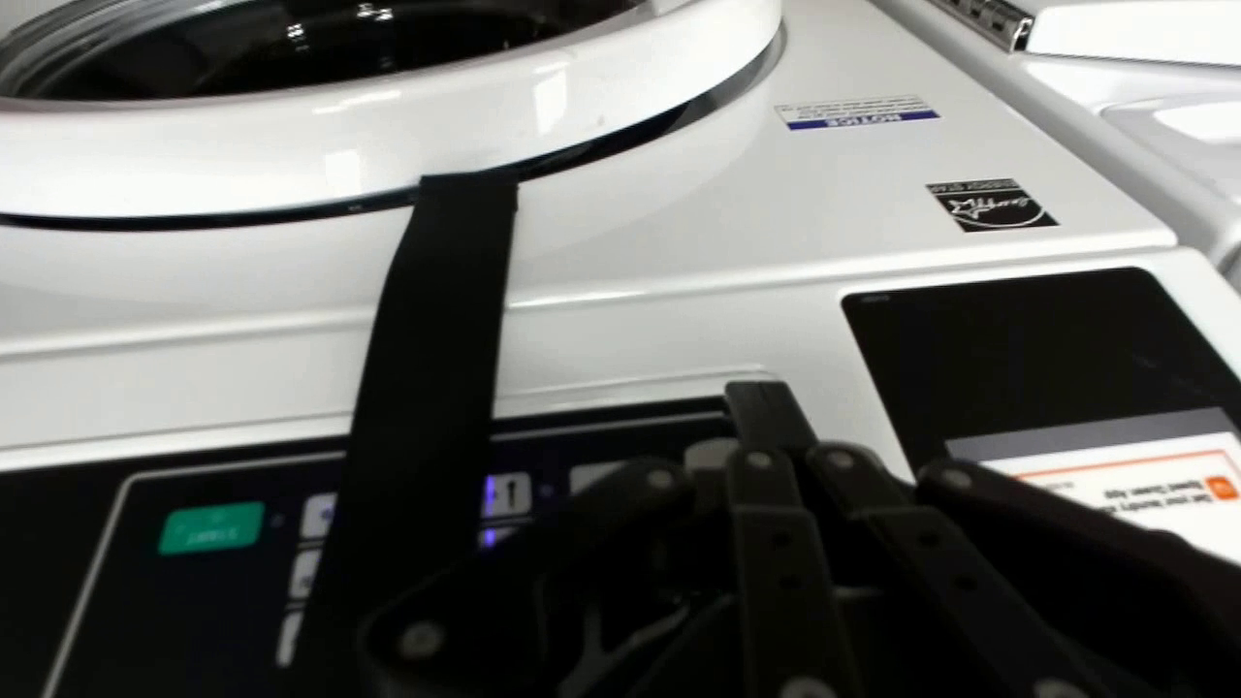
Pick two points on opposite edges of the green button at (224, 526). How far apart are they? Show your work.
Physical span ≈ 2.4 cm
Edge pixels: (161, 533), (261, 523)
Apparent span = √((261 - 161)² + (533 - 523)²) = 100 px
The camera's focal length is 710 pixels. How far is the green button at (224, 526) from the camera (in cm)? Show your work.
Distance from the camera = focal length × physical span / apparent span = 710 × 2.4 / 100 = 17.0 cm
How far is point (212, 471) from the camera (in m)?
0.189
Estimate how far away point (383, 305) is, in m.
0.221
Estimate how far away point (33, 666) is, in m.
0.157
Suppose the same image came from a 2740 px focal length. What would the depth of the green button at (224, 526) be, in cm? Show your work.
Distance from the camera = focal length × physical span / apparent span = 2740 × 2.4 / 100 = 65.8 cm
